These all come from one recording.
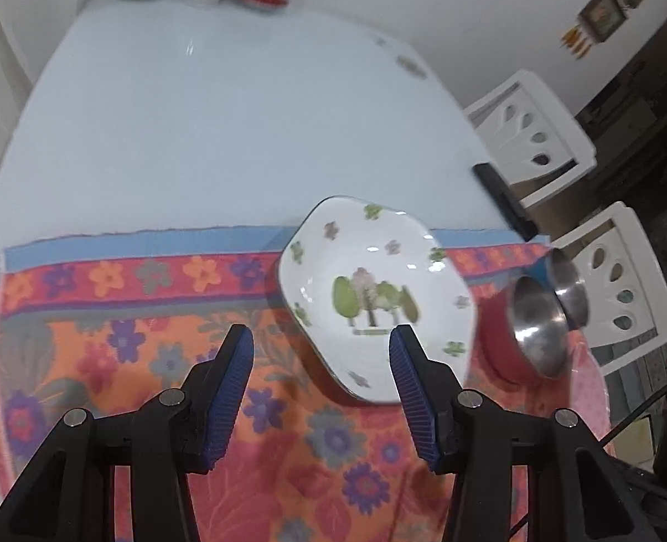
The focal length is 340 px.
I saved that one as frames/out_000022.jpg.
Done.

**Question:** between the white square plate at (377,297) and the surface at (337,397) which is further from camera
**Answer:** The white square plate at (377,297)

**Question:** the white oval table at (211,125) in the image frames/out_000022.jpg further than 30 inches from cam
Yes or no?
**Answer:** No

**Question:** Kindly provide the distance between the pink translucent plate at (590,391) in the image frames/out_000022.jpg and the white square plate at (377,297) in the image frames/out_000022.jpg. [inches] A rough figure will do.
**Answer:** 13 inches

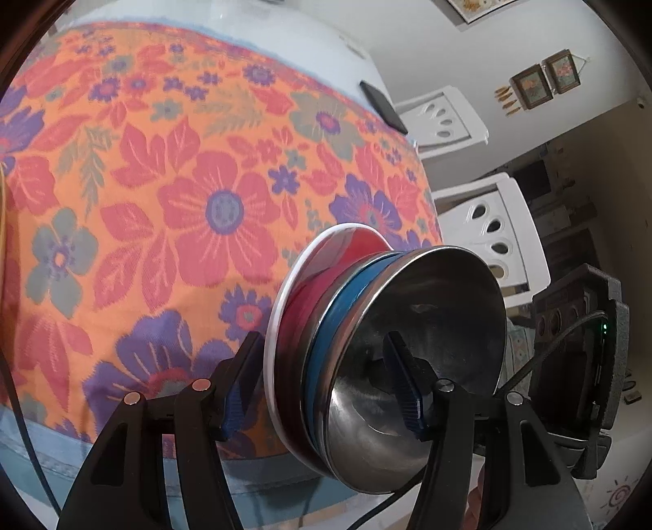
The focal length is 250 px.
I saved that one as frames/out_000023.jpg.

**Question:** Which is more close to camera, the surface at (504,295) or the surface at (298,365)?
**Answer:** The surface at (298,365)

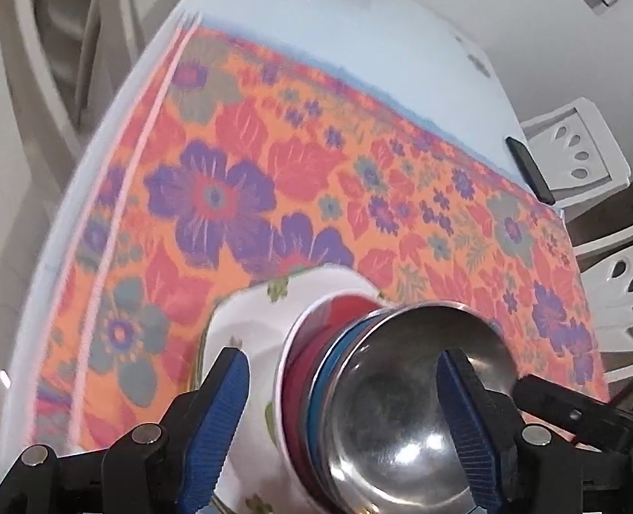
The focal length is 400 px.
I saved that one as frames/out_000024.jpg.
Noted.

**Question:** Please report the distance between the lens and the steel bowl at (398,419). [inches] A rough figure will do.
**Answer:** 7 inches

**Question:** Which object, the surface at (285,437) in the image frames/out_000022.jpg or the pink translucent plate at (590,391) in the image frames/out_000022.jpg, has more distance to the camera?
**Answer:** The pink translucent plate at (590,391) in the image frames/out_000022.jpg

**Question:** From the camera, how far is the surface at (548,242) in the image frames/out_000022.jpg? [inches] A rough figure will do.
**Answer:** 21 inches

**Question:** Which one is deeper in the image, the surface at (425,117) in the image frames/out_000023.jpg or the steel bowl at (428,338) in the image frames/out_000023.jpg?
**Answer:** The surface at (425,117) in the image frames/out_000023.jpg

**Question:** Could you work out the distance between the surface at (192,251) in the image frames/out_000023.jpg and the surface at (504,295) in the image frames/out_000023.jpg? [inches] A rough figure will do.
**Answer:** 25 inches

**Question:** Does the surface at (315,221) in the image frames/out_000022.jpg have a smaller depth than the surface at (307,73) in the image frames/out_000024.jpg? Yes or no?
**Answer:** Yes

